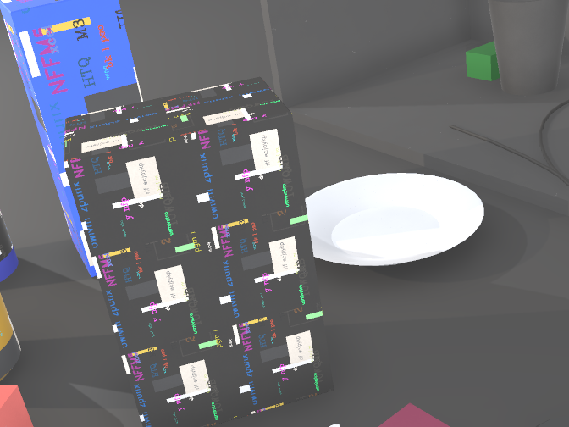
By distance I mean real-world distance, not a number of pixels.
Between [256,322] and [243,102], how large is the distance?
4.37 inches

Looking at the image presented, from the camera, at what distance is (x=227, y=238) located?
36.8 centimetres

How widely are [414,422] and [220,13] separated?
1150 millimetres

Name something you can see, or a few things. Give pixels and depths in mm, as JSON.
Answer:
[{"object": "plate", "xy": [390, 219], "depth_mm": 582}, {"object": "box", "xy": [202, 251], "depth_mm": 367}]

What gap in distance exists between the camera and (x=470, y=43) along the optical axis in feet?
3.09

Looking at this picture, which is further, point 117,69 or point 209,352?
point 117,69

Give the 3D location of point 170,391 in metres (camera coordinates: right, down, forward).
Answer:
(-0.058, 0.092, 0.395)

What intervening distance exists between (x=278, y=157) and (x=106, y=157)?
78 millimetres

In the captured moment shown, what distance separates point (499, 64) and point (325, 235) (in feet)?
1.03

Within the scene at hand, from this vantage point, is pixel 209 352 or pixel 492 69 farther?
pixel 492 69

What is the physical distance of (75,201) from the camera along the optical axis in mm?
342

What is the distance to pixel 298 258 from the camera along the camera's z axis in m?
0.38

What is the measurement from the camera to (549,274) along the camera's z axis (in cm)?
49.1

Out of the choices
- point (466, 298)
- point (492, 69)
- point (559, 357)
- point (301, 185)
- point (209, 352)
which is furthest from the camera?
point (492, 69)

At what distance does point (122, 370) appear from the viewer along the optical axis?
468mm

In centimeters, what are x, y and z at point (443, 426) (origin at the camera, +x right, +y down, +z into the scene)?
(7.1, 9.5, 33.9)

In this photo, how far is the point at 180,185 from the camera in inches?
13.82

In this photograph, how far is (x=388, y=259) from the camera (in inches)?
20.20
